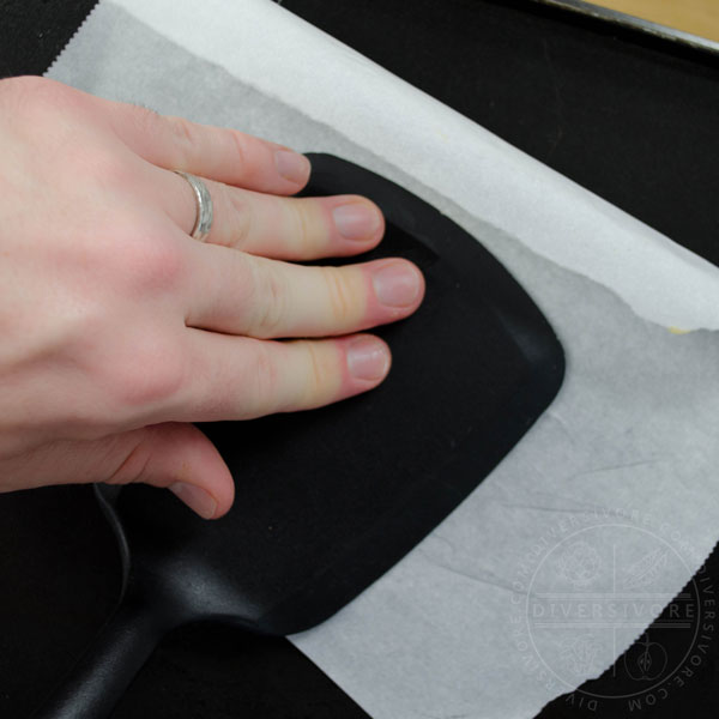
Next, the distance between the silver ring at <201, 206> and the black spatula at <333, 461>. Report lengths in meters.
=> My estimate is 0.094 m.
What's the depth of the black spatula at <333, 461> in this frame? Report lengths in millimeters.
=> Roughly 340 mm.
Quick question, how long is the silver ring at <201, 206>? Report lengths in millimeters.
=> 20 mm.
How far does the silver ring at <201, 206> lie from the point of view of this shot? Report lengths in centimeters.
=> The silver ring at <201, 206> sits about 30.9 cm away.
